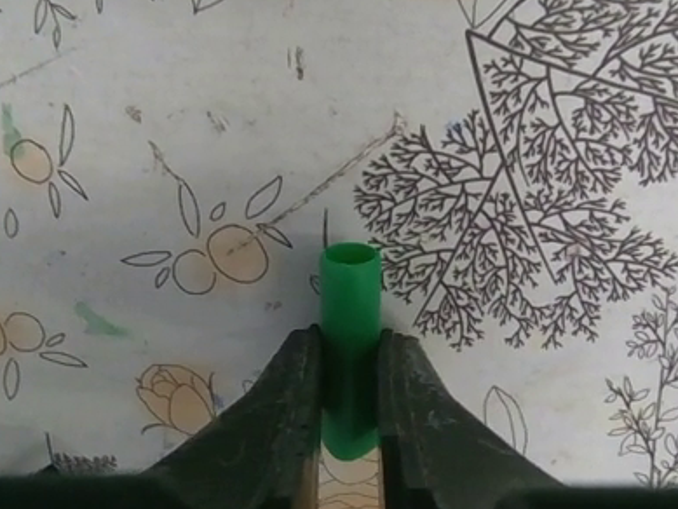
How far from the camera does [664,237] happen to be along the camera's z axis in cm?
13.4

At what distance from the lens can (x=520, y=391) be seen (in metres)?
0.153

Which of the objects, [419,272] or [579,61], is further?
[419,272]

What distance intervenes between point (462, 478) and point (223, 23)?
0.086 metres

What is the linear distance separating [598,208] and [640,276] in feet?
0.054

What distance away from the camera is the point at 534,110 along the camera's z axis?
0.417ft

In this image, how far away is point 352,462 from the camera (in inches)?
6.52

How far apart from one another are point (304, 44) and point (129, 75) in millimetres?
32

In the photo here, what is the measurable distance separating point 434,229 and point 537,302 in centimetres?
2.5

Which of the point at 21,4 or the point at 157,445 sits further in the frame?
the point at 157,445

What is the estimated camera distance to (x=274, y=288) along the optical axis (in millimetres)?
148

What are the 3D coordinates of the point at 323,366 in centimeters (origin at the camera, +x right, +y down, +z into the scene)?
(-0.3, 2.0, 13.3)

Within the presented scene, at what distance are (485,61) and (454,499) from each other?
0.258ft

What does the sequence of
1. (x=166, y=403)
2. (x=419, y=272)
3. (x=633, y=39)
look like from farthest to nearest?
1. (x=166, y=403)
2. (x=419, y=272)
3. (x=633, y=39)

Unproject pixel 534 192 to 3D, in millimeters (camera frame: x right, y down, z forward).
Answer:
(35, -11, 133)

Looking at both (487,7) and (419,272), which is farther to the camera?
(419,272)

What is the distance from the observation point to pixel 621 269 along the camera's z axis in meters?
0.138

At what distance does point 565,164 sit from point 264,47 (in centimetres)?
5.6

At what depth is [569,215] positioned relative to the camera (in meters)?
0.135

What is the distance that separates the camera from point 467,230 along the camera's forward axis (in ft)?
0.454

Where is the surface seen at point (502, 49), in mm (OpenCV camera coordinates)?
(27, -34, 123)

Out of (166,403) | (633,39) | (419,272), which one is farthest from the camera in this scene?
(166,403)

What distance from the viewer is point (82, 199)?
0.145 meters
